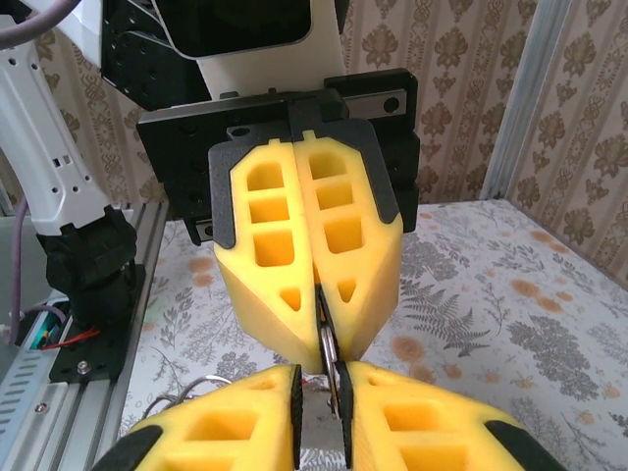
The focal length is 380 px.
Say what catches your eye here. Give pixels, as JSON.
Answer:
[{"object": "ring", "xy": [331, 354]}]

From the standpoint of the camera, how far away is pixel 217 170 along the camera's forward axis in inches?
4.48

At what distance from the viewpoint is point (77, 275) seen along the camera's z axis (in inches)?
15.82

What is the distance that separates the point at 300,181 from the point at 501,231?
704 millimetres

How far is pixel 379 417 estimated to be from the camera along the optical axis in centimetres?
6.5

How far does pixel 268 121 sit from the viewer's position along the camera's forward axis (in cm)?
13.4

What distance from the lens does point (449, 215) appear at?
0.764m

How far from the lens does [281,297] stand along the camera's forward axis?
9.5 centimetres

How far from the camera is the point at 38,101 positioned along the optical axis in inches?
13.67

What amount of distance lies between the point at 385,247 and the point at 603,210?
2.413 ft

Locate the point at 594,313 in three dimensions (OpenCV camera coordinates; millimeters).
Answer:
(392, 111, 535)

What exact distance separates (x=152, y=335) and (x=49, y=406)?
0.121 m

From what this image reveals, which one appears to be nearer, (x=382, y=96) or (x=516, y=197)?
(x=382, y=96)

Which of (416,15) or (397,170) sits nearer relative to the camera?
(397,170)

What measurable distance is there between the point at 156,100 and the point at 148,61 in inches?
0.83

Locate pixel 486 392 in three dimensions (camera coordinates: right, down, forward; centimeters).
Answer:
(18.7, 17.3, 42.0)

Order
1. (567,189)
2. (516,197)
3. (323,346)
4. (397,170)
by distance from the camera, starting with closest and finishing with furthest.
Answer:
(323,346) → (397,170) → (567,189) → (516,197)

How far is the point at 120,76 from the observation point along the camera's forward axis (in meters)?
0.227
